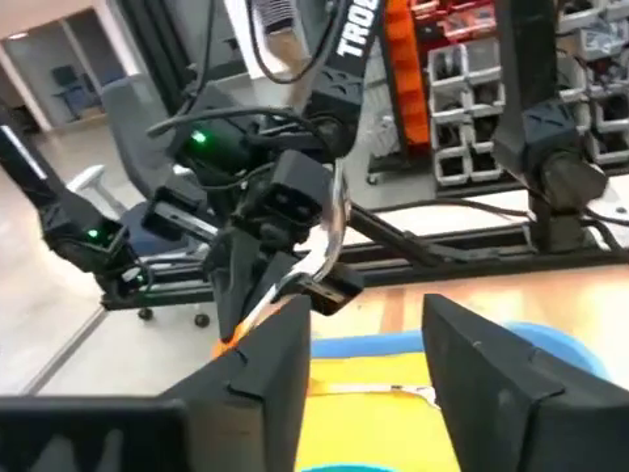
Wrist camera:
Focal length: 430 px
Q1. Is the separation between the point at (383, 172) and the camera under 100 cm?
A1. nope

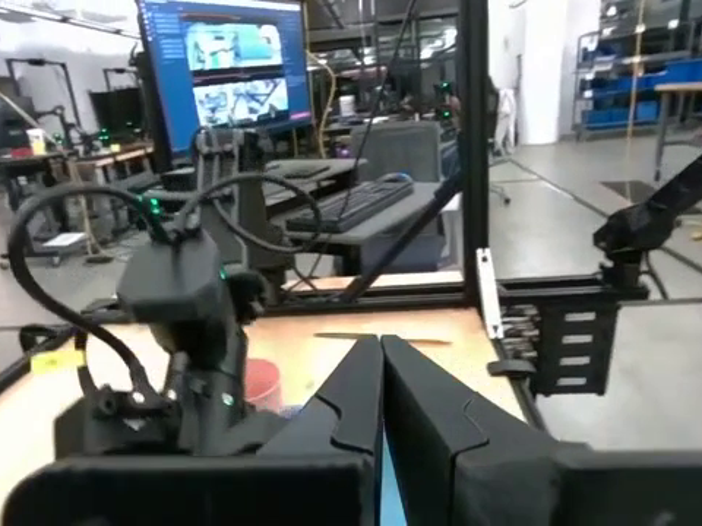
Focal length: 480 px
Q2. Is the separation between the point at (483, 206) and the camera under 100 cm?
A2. yep

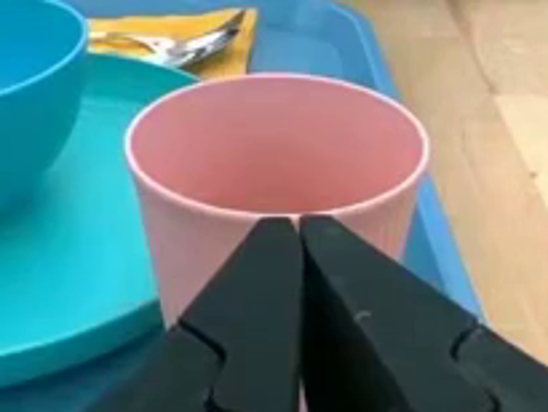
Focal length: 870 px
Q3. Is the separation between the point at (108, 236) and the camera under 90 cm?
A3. yep

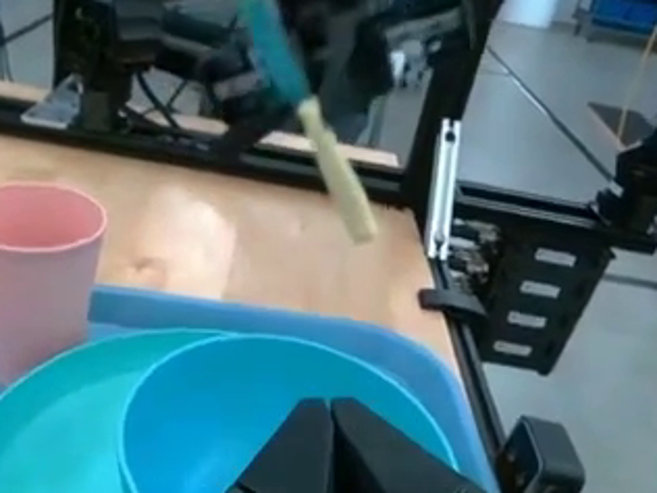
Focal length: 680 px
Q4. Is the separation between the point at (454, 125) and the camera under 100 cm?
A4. yep

